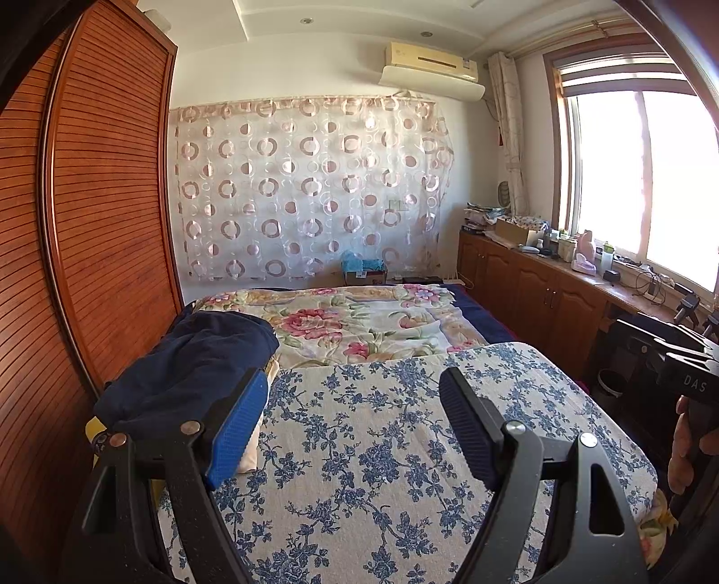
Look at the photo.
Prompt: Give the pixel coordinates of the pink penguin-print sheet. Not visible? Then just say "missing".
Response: missing

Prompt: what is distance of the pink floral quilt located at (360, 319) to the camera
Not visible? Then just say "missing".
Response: 1.22 m.

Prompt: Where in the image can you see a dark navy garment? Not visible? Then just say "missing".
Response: (189, 364)

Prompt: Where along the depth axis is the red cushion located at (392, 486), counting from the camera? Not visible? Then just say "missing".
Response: missing

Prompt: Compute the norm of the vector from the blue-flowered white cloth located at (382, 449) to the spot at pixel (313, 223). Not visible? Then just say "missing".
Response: 1.89 m.

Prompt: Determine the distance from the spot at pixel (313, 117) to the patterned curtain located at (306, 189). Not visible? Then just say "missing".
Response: 0.57 m.

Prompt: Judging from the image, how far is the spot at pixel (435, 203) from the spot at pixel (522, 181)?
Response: 0.78 m.

